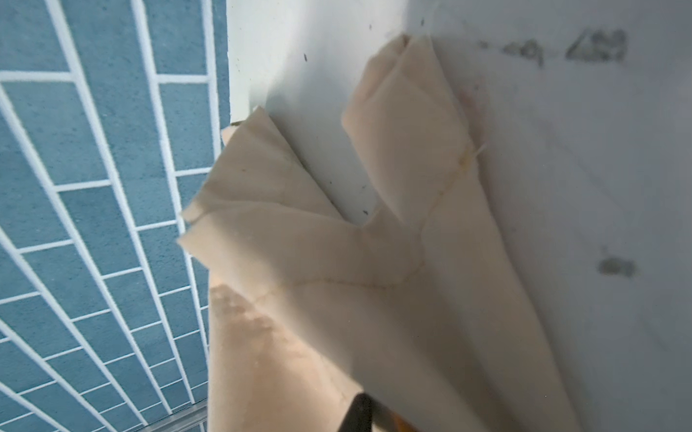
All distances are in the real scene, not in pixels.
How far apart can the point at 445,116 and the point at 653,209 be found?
0.041 meters

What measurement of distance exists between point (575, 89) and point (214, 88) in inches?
11.76

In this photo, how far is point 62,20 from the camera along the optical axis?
0.773 ft

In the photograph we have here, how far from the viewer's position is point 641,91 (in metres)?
0.041

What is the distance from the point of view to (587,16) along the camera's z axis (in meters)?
0.046

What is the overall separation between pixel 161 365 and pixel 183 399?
174 millimetres

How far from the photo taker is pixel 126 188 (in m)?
0.334

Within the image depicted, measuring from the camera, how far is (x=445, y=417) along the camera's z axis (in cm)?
6.7

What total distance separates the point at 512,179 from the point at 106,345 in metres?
0.563

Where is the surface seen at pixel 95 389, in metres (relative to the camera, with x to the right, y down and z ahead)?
(-0.357, 0.237, 0.548)

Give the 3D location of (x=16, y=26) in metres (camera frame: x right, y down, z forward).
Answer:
(-0.188, -0.104, 0.231)

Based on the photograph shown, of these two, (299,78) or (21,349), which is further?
(21,349)

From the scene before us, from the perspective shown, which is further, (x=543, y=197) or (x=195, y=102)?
(x=195, y=102)

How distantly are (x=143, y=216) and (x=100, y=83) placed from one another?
0.132 meters

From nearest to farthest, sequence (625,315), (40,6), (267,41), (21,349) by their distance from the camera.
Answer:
(625,315)
(267,41)
(40,6)
(21,349)

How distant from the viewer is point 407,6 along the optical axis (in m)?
0.081

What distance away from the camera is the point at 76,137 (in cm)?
28.8

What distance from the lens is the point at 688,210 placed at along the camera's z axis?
38mm

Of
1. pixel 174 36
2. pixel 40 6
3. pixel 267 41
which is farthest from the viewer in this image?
pixel 174 36

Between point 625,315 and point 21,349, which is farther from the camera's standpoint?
point 21,349

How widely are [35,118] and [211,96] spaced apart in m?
0.110

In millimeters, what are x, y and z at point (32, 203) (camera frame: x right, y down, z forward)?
(-246, -10, 312)

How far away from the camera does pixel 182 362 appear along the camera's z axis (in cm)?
60.5
